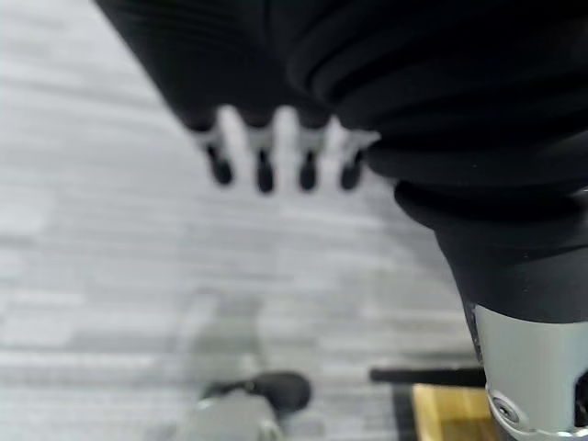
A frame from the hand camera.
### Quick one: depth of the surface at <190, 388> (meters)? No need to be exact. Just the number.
0.44

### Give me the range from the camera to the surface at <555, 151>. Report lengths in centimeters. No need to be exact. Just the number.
7

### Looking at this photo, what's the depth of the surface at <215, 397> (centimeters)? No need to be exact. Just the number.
44

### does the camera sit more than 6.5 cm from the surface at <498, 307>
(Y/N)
Y

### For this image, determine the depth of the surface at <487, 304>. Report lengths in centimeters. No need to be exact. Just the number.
13

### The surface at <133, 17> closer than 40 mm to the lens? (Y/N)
N

